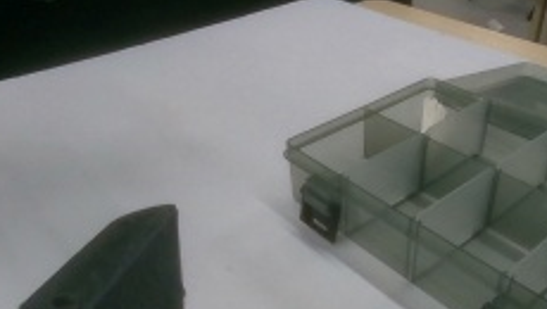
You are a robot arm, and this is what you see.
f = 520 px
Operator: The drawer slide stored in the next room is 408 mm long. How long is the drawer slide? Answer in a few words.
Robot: 408 mm
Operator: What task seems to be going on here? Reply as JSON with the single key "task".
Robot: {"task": "moving the gripper near a divided plastic container"}
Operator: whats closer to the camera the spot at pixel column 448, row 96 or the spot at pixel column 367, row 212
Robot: The spot at pixel column 367, row 212.
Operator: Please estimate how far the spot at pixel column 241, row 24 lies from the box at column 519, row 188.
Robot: 0.411 m.
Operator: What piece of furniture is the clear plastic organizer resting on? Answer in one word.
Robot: Table
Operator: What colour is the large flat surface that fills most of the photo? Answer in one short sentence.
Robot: The surface is white.
